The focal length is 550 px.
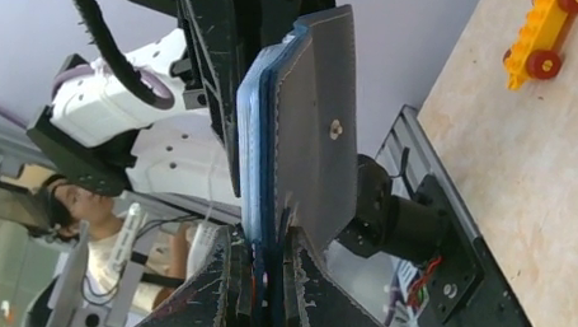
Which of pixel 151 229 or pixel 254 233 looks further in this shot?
pixel 151 229

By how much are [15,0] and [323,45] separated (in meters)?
0.752

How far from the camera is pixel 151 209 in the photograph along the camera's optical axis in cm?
91.4

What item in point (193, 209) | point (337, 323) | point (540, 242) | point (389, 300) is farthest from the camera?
point (193, 209)

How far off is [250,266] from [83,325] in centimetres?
83.6

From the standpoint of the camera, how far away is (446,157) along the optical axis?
657 mm

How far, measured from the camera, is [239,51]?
214mm

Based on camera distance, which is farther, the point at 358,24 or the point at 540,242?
the point at 358,24

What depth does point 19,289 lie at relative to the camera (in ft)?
13.128

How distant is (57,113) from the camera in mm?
492

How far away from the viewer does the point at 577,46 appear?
0.481 m

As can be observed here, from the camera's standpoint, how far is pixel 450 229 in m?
0.570

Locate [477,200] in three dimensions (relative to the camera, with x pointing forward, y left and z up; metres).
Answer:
(0.557, -0.190, -0.037)

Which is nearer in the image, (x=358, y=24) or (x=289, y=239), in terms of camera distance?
(x=289, y=239)

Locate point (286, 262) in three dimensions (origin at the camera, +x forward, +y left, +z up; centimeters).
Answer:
(11.3, 0.1, -2.0)

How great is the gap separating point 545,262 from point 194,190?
331 millimetres

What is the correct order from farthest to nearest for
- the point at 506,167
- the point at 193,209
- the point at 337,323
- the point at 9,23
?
the point at 193,209 → the point at 9,23 → the point at 506,167 → the point at 337,323

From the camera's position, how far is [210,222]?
922 millimetres

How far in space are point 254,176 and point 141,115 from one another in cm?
37.9

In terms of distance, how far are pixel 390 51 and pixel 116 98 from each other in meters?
0.472

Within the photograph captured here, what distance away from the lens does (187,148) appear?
562 mm

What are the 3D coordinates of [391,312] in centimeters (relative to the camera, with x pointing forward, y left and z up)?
(63.5, -11.8, -17.1)

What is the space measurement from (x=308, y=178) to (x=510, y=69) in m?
0.440
